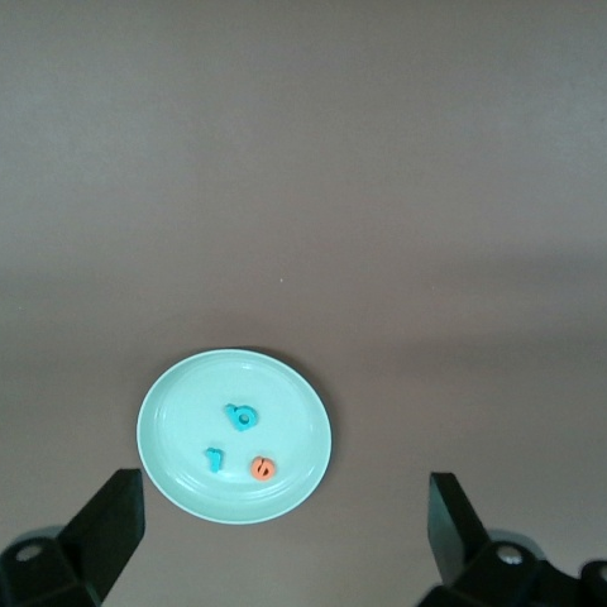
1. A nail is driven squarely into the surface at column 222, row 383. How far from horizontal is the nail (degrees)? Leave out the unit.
87
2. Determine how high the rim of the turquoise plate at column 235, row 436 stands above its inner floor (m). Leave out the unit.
0.021
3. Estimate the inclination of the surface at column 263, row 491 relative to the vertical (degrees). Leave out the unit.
66
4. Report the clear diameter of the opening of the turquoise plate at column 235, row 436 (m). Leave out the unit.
0.186
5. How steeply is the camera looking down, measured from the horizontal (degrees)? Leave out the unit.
75
